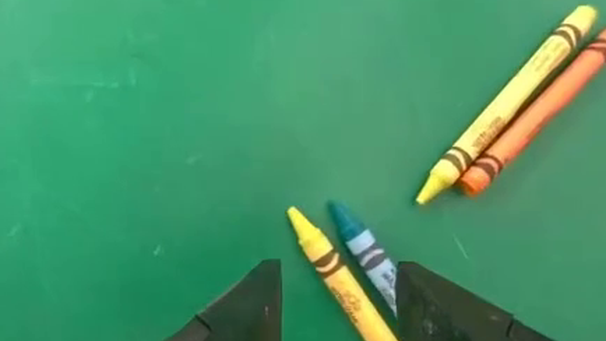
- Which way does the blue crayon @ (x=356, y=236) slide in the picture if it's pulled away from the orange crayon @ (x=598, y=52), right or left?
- left
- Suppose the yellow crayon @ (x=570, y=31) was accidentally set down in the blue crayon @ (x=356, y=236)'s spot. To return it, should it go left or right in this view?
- right
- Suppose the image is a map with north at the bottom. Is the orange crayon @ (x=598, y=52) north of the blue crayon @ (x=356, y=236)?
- no
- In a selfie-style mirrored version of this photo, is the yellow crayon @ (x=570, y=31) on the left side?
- yes
